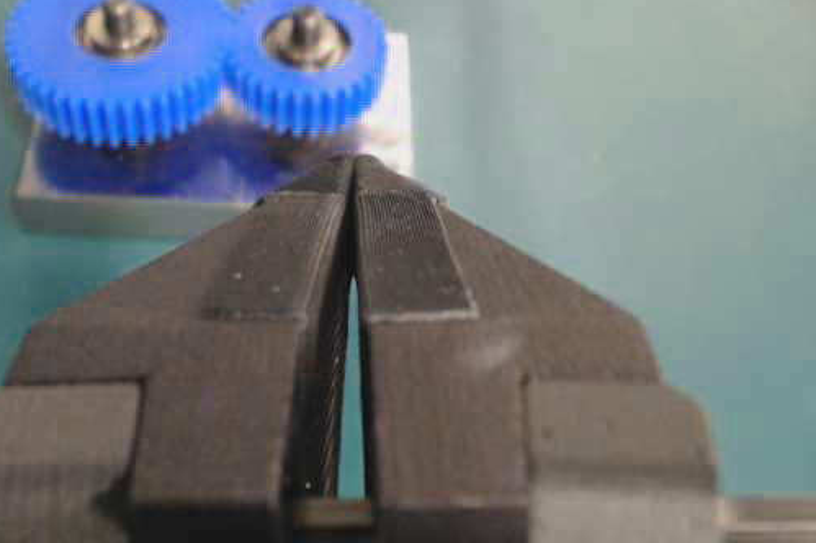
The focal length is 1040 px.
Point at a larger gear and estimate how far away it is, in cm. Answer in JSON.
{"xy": [115, 43], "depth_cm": 38.9}
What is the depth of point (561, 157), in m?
0.466
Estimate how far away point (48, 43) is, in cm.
38.8
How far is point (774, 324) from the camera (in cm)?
41.8
